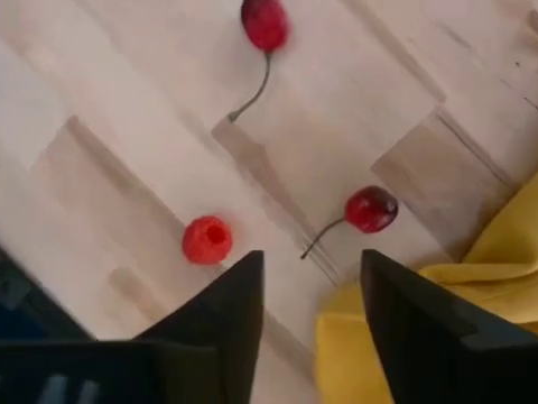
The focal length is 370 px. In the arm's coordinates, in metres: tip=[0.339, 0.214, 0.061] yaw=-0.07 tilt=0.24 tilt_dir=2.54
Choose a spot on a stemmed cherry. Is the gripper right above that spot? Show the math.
Stemmed cherry: at (368, 210)
Spot straight below the gripper: (332, 209)
Gap right in the image ≈ 0.017 m
Gap up in the image ≈ 0.005 m
Image right, in the arm's axes = (cos(yaw), sin(yaw)) = (cos(-0.07), sin(-0.07)) = (0.998, -0.070)
Image up, in the arm's axes = (-sin(yaw), cos(yaw)) = (0.070, 0.998)
Move = gap right × image right + gap up × image up = 0.017 × (0.998, -0.070) + 0.005 × (0.070, 0.998) = (0.017, 0.004) m
Goal = tip + move = (0.339, 0.214) + (0.017, 0.004) = (0.356, 0.218) m
Distance to move = √(0.017² + 0.004²) = 0.017 m
Lined up (within 0.02 m)? 0.017 < 0.02, so yes
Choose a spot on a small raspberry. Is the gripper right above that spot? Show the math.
Small raspberry: at (207, 238)
Spot straight below the gripper: (332, 209)
Gap right in the image ≈ -0.054 m
Gap up in the image ≈ -0.012 m
Image right, in the arm's axes = (cos(yaw), sin(yaw)) = (cos(-0.07), sin(-0.07)) = (0.998, -0.070)
Image up, in the arm's axes = (-sin(yaw), cos(yaw)) = (0.070, 0.998)
Move = gap right × image right + gap up × image up = -0.054 × (0.998, -0.070) + (-0.012) × (0.070, 0.998) = (-0.055, -0.008) m
Goal = tip + move = (0.339, 0.214) + (-0.055, -0.008) = (0.284, 0.206) m
Distance to move = √((-0.055)² + (-0.008)²) = 0.056 m
Lined up (within 0.02 m)? 0.056 ≥ 0.02, so no
